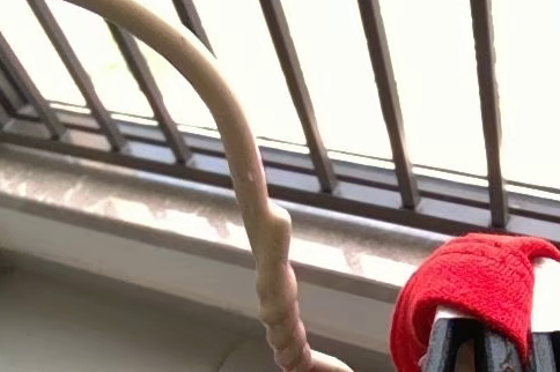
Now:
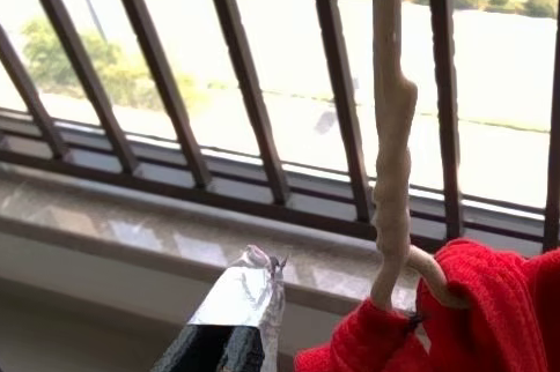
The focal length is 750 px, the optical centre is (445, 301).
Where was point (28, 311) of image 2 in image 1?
[92, 297]
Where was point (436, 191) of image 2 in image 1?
[480, 177]
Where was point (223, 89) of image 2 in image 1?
[270, 78]
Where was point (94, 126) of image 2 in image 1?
[148, 118]
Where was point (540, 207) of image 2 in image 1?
out of view
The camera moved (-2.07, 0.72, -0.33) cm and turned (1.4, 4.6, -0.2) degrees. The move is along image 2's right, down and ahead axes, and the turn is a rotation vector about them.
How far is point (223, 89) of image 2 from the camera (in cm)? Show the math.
Match in image 1: (270, 78)
Lens distortion: small
Corrected for the turn = (270, 78) rotated by (-1.4, -4.6, 0.2) degrees = (207, 92)
Disparity in x = 207 − 223 = -16 px
Pixels from centre = 207 − 445 = -238 px
Depth = (focal length × move right − pixels from centre × move ahead) / disparity = (750 × (-2.07) − (-238) × (-0.33)) / (-16) = (-1552.5 − 78.54) / (-16) = -1631.04 / (-16) = 101.9 cm
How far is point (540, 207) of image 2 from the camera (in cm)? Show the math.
Match in image 1: out of view, so can't triangulate
Depth by eye ≈ 98.3 cm
